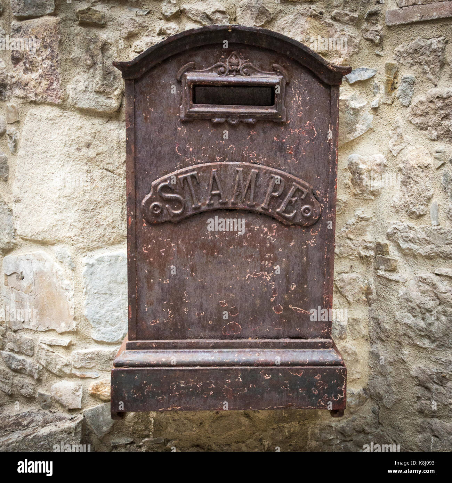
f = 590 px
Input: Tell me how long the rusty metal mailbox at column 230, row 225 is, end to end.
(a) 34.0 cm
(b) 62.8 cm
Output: b
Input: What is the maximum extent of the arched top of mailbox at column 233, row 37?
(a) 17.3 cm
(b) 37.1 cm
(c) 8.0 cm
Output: b
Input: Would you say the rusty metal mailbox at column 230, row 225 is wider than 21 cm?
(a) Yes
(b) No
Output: a
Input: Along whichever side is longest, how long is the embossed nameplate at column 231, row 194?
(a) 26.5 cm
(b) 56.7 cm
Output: a
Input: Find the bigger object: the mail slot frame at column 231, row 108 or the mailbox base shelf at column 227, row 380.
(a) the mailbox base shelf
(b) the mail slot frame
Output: a
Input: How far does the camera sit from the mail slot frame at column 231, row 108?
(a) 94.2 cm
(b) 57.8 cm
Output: a
